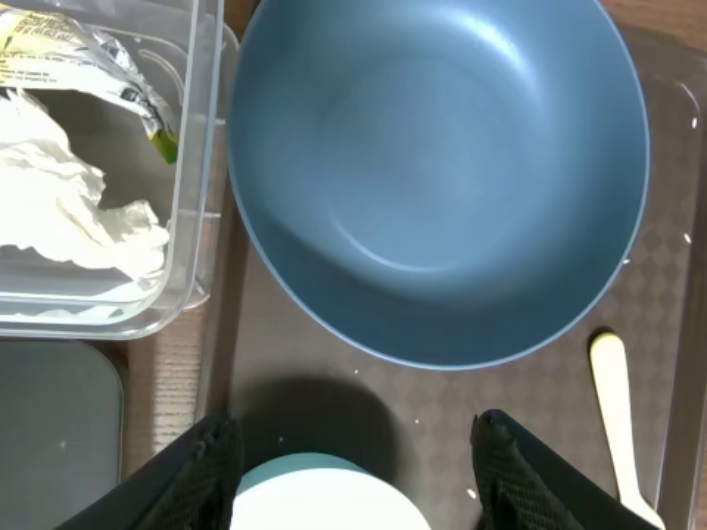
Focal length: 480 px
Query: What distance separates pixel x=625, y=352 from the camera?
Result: I'd estimate 11.5 in.
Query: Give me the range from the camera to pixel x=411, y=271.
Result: Roughly 10.2 in.
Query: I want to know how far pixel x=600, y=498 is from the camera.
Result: It's about 2.4 in away.
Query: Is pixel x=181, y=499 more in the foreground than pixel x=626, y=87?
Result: yes
